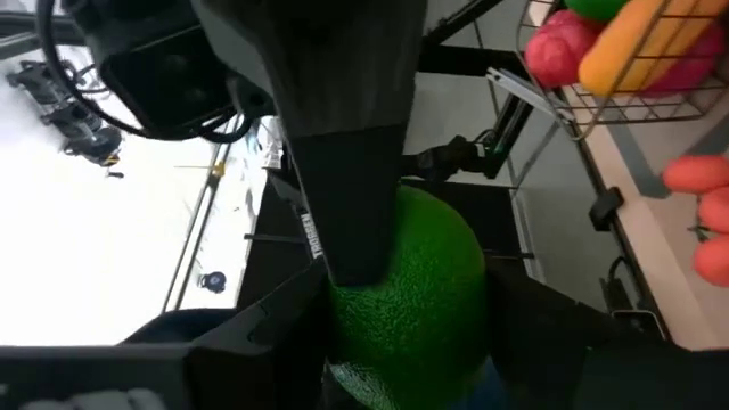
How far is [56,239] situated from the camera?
92.58 inches

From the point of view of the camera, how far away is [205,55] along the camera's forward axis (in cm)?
14.2

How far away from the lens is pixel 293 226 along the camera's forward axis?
2228 mm

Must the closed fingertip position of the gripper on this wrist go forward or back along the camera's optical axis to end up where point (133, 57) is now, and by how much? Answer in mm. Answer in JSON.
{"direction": "forward", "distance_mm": 19}

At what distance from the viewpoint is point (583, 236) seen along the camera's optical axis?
1.789 meters

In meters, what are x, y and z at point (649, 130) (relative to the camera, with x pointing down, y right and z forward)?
(-0.084, 0.310, 0.397)

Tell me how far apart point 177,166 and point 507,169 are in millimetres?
2660

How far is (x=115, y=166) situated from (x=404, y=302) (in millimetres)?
3432

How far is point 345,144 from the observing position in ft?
0.269

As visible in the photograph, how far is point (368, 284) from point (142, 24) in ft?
0.396

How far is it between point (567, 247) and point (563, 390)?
2129mm

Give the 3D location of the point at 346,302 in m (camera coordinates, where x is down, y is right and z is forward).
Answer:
(0.023, -0.004, 0.087)

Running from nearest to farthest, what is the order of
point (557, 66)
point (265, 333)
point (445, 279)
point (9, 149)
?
1. point (265, 333)
2. point (445, 279)
3. point (557, 66)
4. point (9, 149)

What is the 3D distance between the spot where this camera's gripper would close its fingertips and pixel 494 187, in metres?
2.676

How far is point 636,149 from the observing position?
41.4cm

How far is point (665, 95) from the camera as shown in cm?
33.5

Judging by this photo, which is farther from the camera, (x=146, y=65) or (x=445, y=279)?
(x=146, y=65)

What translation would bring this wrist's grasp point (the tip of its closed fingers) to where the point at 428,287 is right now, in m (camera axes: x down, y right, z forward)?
(0.000, 0.004, -0.024)

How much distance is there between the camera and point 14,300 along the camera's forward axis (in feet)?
6.870

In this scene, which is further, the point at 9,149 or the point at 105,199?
the point at 105,199

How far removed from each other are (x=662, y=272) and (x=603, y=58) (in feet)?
0.752

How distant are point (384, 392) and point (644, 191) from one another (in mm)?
439

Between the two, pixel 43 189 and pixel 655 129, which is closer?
pixel 655 129

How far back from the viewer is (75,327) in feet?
7.558

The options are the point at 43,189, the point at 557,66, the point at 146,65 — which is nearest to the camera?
the point at 146,65

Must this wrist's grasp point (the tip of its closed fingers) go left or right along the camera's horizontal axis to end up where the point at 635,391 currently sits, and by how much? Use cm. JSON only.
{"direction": "right", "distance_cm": 2.5}

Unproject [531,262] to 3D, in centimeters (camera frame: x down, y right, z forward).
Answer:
(34.5, 103.6, 229.6)
